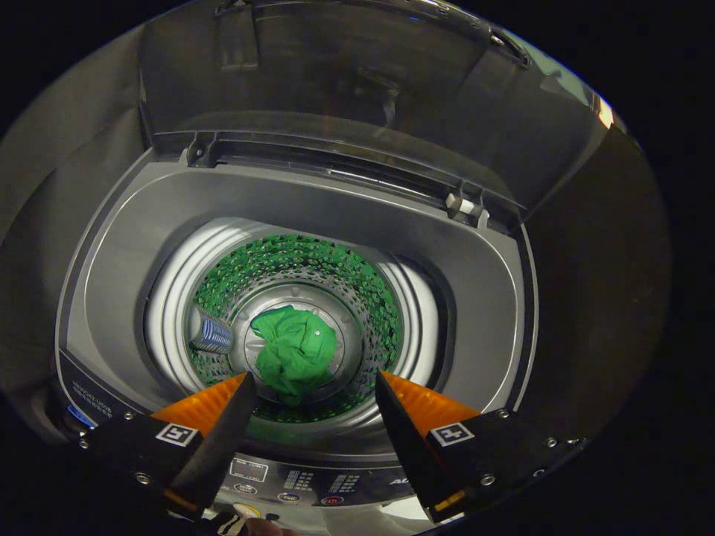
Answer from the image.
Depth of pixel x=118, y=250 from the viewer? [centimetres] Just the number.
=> 11.9
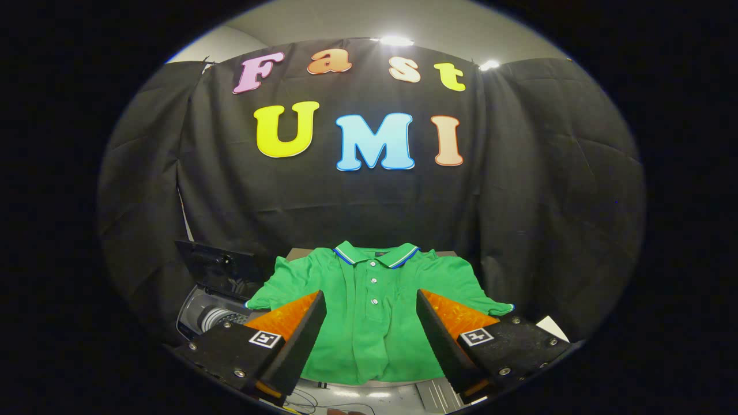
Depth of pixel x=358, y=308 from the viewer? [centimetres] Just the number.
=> 22.9
